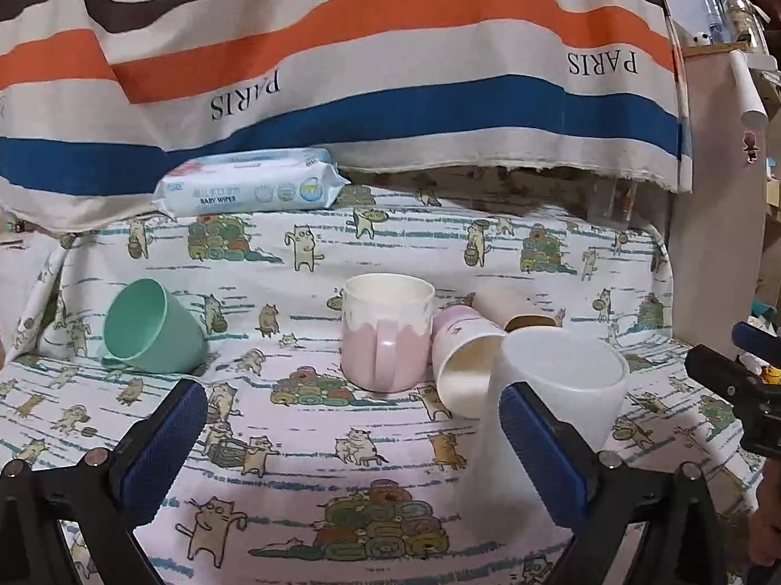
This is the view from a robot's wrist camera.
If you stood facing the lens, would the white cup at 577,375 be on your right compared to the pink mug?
no
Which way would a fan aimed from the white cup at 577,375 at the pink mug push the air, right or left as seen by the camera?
left
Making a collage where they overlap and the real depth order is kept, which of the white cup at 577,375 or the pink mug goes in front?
the white cup
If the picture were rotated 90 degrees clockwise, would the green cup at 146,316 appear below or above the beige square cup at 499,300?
above
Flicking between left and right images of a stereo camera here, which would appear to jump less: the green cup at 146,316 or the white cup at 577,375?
the green cup
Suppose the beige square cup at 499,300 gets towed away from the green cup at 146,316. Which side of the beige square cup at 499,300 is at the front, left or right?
right
